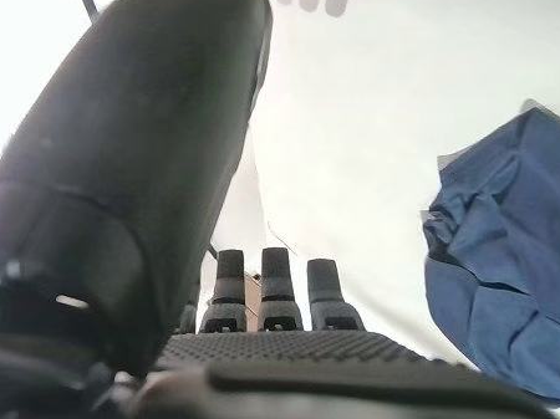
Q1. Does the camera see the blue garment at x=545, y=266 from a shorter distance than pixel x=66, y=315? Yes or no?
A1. no

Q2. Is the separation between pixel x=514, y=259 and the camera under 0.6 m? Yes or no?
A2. yes

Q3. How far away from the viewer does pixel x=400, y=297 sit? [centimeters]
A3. 55.3 cm

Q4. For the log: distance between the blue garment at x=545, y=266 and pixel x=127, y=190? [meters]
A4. 0.390 m

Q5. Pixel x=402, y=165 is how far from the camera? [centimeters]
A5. 45.9 cm

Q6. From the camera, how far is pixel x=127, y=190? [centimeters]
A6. 5.1 cm

